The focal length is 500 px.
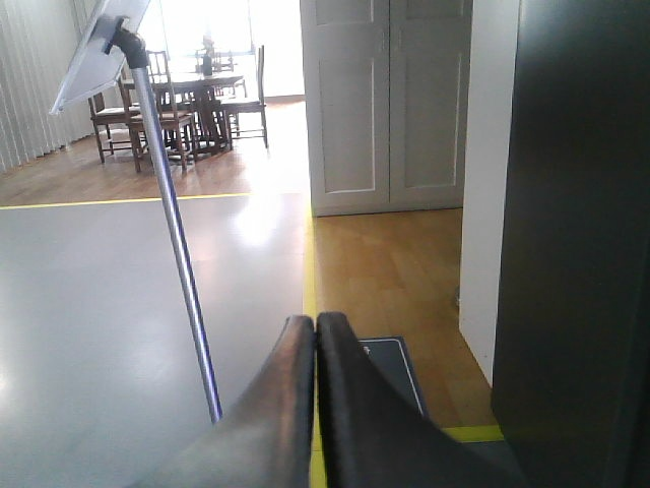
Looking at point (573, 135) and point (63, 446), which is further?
point (63, 446)

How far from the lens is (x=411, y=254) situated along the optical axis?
2457mm

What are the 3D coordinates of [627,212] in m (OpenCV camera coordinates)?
(0.445, -0.014, 0.718)

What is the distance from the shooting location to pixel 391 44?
2780 mm

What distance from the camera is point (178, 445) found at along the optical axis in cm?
138.7

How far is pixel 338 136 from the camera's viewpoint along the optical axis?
2980 mm

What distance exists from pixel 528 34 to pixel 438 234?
1.711 meters

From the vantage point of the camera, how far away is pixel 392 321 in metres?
1.903

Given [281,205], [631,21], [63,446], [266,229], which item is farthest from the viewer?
[281,205]

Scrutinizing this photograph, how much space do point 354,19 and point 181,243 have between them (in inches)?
88.08

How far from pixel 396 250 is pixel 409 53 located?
1117 millimetres

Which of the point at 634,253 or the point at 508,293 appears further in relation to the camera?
the point at 508,293

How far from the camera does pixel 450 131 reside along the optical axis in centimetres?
295.3

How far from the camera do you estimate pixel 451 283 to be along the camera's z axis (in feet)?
7.056

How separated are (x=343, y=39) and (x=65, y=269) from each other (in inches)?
75.24

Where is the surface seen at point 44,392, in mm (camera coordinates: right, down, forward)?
(-873, 555, 1663)

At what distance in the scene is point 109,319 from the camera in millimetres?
2077

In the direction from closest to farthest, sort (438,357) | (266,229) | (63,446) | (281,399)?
(281,399) < (63,446) < (438,357) < (266,229)

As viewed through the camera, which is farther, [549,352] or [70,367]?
[70,367]

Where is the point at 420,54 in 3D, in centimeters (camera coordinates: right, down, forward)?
(60.2, -93.0, 279.6)

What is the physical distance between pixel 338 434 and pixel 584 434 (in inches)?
39.35

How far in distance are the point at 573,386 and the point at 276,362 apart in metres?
0.982

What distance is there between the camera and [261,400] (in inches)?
3.18
